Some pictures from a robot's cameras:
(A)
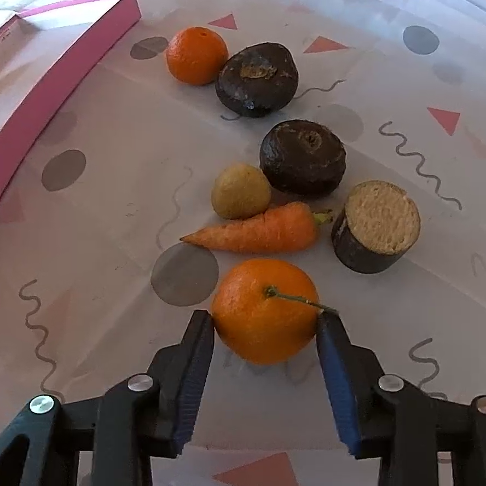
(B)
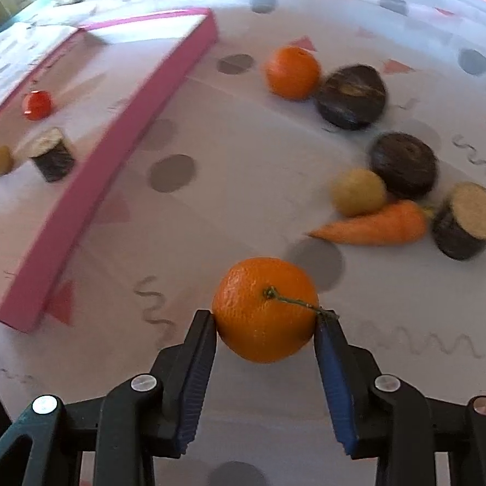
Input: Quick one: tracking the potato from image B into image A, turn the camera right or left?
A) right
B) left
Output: B
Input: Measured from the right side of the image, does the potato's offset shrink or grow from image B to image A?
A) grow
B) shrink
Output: A
